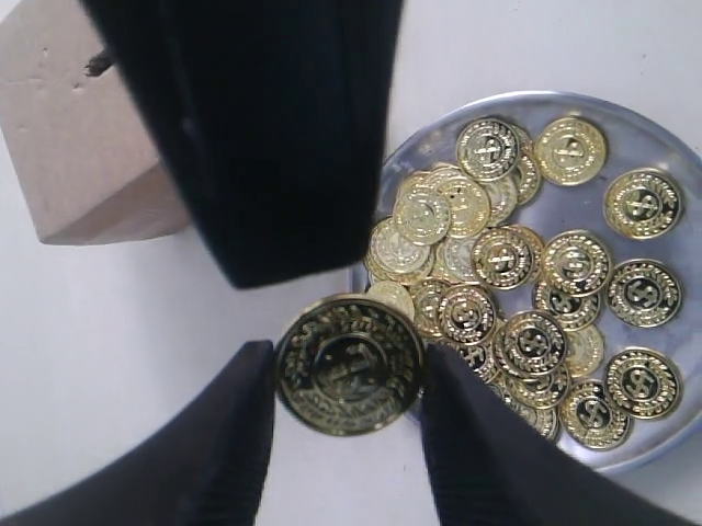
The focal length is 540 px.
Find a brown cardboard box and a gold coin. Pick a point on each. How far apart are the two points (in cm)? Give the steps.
Brown cardboard box: at (95, 183), depth: about 29.5 cm
Gold coin: at (349, 366), depth: about 12.0 cm
Difference in the image plane: about 14.9 cm
Depth difference = 29.5 - 12.0 = 17.5 cm
Straight-line distance = sqrt(difference in the image plane^2 + depth difference^2) = sqrt(14.9^2 + 17.5^2) = 23.0 cm
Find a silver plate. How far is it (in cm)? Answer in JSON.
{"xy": [637, 141], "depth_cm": 26.6}
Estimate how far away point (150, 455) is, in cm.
7.4
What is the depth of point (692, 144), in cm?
26.1
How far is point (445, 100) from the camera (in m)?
0.313
